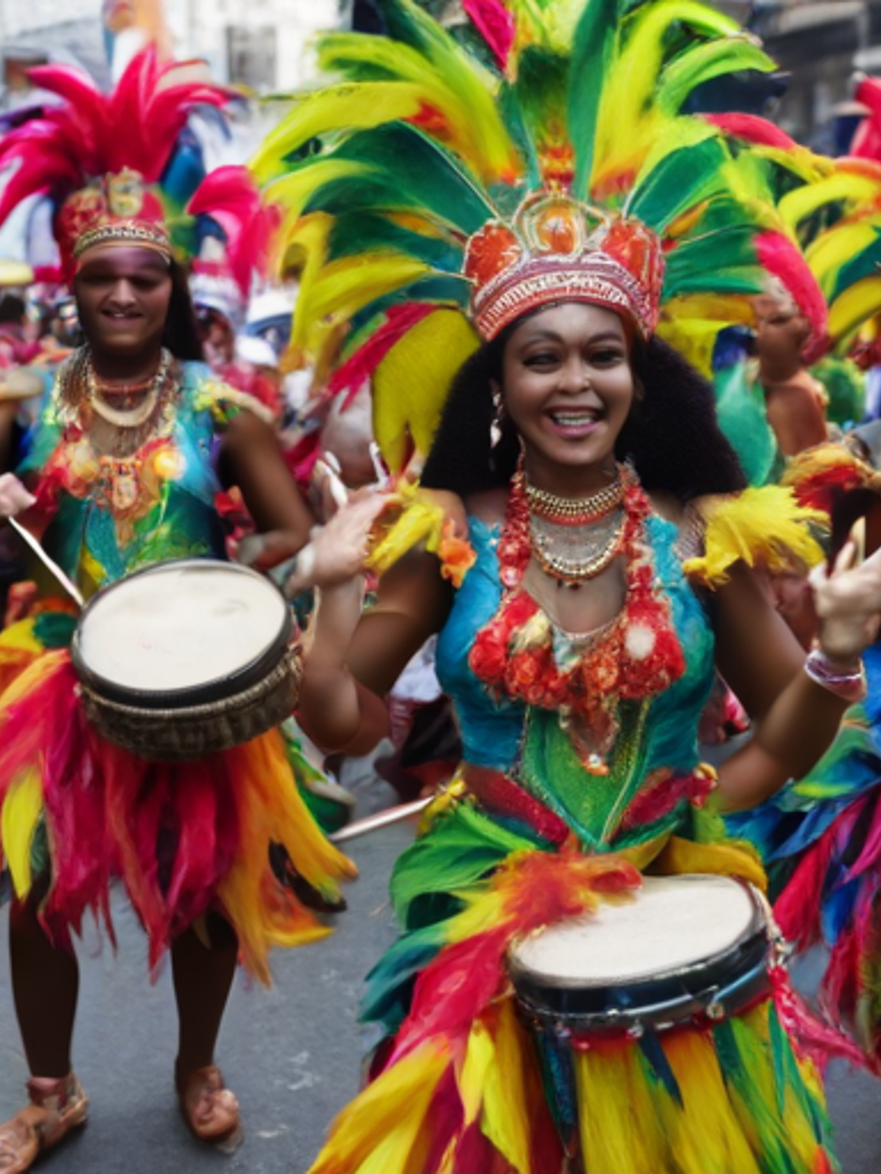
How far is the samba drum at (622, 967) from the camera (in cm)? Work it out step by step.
Endpoints: (513, 984), (768, 931)
Real size ≈ 39.2 cm
Size in pixels = sqrt((768 - 513)^2 + (984 - 931)^2) = 260 px
Focal length ≈ 1810 px
Depth = focal length * real size / size in pixels = 1810 * 39.2 / 260 = 272.9 cm
